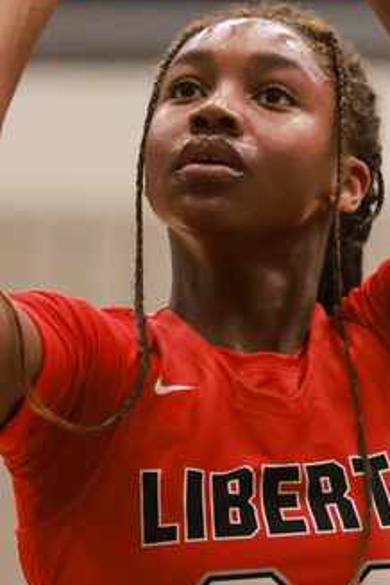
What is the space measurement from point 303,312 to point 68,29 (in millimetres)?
5963

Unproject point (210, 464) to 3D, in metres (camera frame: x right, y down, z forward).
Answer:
(0.02, 0.19, 4.33)

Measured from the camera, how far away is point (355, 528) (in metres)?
4.32

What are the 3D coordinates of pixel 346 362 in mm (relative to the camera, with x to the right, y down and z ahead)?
(181, 84, 4626)

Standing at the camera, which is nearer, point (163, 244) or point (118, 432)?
point (118, 432)

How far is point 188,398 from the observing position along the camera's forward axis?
14.5 ft

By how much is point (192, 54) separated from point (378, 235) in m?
6.36

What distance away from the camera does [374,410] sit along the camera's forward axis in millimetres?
4545

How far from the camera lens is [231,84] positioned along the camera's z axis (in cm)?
472

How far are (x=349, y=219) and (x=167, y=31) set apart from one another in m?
5.30

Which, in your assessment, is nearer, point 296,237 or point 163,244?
point 296,237

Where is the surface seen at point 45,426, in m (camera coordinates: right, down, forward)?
(-0.16, 0.15, 4.24)

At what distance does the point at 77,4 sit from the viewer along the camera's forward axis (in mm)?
10661

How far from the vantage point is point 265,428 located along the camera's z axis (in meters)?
4.42

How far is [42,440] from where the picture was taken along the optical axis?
14.0 feet

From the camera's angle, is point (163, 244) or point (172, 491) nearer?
point (172, 491)

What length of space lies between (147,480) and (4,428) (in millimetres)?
208

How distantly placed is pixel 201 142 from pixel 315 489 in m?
0.47

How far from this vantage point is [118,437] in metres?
4.32

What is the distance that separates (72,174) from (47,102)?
0.92ft

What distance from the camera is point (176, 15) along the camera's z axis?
10608mm
